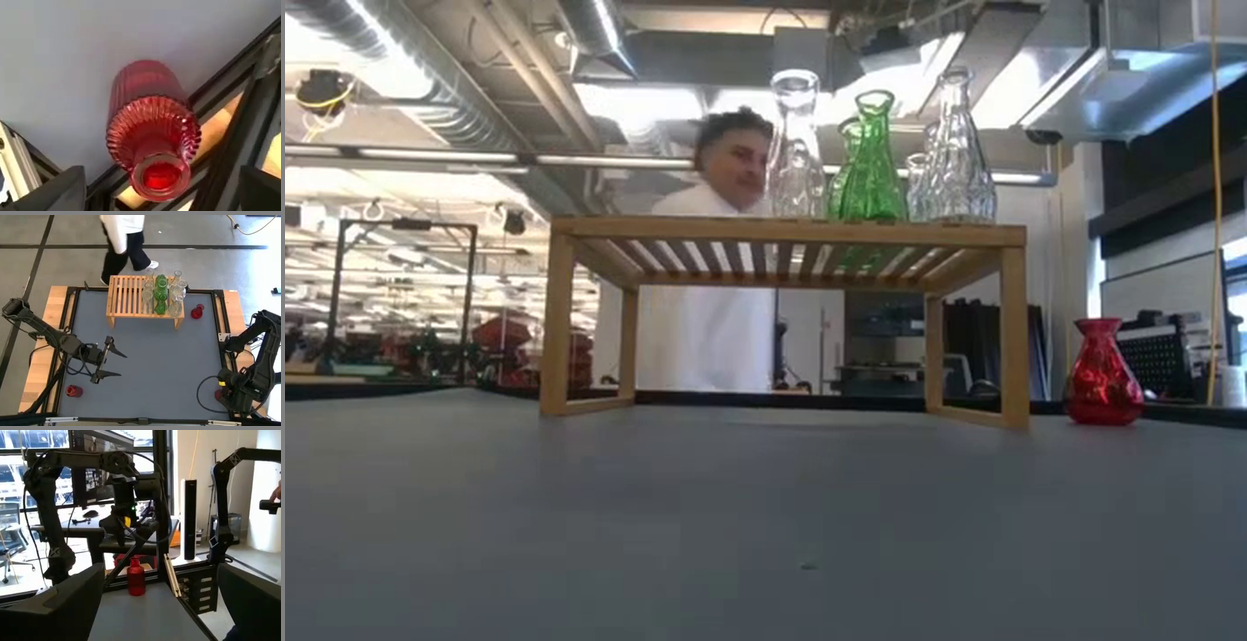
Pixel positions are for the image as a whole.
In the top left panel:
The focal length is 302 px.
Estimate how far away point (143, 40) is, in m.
0.241
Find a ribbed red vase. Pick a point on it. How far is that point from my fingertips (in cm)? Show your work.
Where the fingertips would meet: pixel (165, 179), depth ≈ 10.9 cm
Ribbed red vase: pixel (151, 135), depth ≈ 16.9 cm
Forward = object depth - fingertip depth = 16.9 - 10.9 = 6.0 cm
Right of the fingertips ≈ -0.2 cm
Down from the fingertips ≈ -1.4 cm
Straight-line distance = √(forward² + right² + down²) = √(6.0² + (-0.2)² + (-1.4)²) = 6.2 cm
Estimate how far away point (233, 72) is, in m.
0.239
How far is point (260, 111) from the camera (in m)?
0.176
